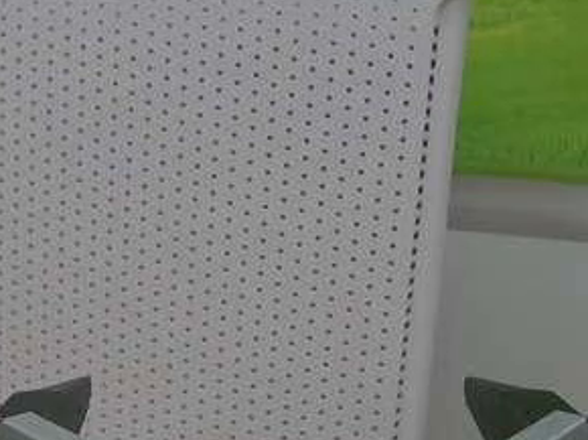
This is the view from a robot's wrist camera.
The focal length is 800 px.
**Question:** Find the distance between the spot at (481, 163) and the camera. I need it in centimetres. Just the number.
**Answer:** 121.3

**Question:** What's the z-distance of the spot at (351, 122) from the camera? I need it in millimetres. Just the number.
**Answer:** 715

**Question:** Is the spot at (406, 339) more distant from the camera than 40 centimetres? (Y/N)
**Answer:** Y.

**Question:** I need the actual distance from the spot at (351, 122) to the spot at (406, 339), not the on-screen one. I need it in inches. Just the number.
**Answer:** 8.1

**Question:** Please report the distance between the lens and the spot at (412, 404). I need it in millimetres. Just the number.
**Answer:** 757

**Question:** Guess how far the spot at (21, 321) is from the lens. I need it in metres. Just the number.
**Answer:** 0.806

